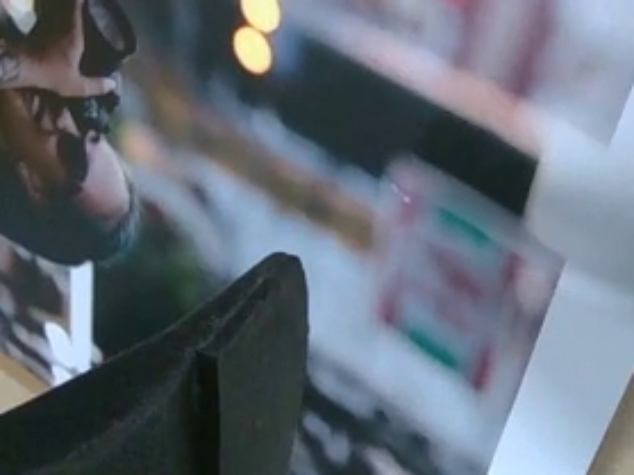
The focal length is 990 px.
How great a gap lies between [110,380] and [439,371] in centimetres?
9.6

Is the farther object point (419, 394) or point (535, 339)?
point (419, 394)

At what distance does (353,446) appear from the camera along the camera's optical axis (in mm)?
213

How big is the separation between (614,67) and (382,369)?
0.085 metres

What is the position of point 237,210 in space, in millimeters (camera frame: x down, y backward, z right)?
(-6, -201, -15)

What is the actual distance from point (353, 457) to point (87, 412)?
131mm

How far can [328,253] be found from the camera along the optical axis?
0.190 meters

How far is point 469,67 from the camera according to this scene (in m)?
0.148

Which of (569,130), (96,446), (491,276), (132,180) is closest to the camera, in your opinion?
(96,446)

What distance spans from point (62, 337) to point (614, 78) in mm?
179

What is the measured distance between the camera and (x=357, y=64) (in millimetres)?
163

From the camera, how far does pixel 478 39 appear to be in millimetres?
145

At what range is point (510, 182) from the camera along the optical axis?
0.506 feet

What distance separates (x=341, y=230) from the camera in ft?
0.604

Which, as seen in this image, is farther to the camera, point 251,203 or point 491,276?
point 251,203

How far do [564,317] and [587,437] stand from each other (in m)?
0.025

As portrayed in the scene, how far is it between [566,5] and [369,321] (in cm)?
8.0

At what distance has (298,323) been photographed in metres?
0.146

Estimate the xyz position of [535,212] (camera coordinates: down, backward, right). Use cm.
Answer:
(-0.4, -15.4, 3.5)

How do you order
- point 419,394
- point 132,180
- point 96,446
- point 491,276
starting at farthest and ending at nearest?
point 132,180
point 419,394
point 491,276
point 96,446

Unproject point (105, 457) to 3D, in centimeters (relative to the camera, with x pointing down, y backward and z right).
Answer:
(1.6, -8.0, -1.5)

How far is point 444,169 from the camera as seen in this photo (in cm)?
16.1

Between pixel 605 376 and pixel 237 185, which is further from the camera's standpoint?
pixel 237 185
